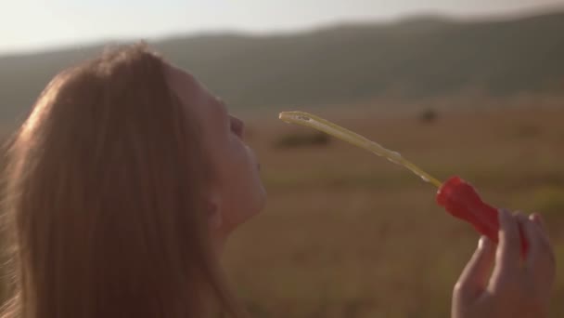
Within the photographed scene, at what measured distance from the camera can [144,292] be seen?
1546mm

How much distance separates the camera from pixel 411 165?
5.51 ft

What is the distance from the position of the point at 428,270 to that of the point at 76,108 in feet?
18.1

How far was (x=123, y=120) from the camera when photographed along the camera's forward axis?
1.53 metres

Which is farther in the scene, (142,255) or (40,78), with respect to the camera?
(40,78)

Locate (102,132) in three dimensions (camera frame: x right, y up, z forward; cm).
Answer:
(-38, 6, 152)

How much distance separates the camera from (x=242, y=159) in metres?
1.72

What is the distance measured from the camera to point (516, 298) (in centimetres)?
150

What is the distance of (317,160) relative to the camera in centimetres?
1792

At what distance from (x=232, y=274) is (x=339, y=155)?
11840 mm

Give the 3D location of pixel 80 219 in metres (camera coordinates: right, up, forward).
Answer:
(-0.43, -0.13, 1.53)

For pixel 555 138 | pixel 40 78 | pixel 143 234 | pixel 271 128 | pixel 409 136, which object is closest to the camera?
pixel 143 234

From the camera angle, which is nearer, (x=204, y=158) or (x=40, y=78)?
(x=204, y=158)

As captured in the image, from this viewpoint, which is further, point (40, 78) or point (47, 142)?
point (40, 78)

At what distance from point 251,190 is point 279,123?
52.3m

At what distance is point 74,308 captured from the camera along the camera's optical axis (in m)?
1.54

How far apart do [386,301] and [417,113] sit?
154 feet

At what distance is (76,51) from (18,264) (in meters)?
0.84

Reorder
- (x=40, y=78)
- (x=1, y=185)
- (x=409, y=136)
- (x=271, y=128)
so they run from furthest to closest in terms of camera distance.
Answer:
(x=40, y=78) → (x=271, y=128) → (x=409, y=136) → (x=1, y=185)

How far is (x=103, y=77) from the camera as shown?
1.58 meters

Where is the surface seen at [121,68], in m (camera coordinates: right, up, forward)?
(-0.35, 0.20, 1.59)

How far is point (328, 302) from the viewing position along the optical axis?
5906 millimetres

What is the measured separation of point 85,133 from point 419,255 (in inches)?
239
